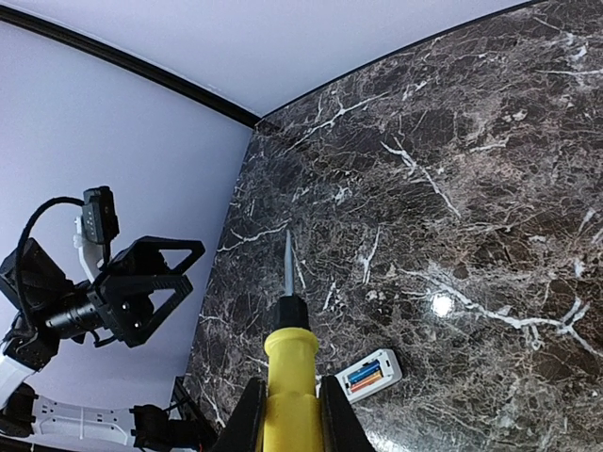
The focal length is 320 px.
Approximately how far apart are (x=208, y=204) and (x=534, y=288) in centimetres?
73.4

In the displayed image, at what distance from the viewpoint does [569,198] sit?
0.20 metres

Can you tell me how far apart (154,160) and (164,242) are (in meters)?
0.47

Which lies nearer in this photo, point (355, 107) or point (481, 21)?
point (481, 21)

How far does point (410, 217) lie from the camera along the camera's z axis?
0.35 meters

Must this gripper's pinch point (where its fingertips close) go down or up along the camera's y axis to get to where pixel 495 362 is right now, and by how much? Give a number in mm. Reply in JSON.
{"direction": "down", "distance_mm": 63}

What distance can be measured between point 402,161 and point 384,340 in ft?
0.70

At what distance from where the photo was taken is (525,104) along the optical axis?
10.12 inches

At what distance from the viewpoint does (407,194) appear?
0.36 m

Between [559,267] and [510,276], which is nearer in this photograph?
[559,267]

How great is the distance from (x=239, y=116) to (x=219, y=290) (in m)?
0.47

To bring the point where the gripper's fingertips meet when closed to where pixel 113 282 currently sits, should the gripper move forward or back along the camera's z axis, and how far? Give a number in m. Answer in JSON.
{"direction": "forward", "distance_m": 0.156}

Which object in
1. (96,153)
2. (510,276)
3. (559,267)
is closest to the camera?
(559,267)

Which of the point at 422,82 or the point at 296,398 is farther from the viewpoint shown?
the point at 422,82

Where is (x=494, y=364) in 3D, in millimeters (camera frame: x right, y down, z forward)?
(171, 117, 220)

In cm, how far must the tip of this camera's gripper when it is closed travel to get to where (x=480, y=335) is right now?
22.5

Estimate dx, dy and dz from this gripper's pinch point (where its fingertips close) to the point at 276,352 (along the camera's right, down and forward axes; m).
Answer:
(-0.006, -0.010, 0.008)

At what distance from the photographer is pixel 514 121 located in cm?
26.5

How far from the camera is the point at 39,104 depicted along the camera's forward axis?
1.827ft

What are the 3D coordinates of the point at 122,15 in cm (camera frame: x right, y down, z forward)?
(-35.7, -44.5, 51.5)

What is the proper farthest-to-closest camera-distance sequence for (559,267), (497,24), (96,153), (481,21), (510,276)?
(96,153) > (481,21) > (497,24) > (510,276) > (559,267)

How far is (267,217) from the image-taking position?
61.2 centimetres

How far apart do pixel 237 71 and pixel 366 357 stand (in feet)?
2.08

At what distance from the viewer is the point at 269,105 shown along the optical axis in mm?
791

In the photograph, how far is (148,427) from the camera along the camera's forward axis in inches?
18.56

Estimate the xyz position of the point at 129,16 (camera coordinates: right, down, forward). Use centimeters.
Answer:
(-34.1, -44.0, 51.7)

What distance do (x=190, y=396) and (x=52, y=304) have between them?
47.5 centimetres
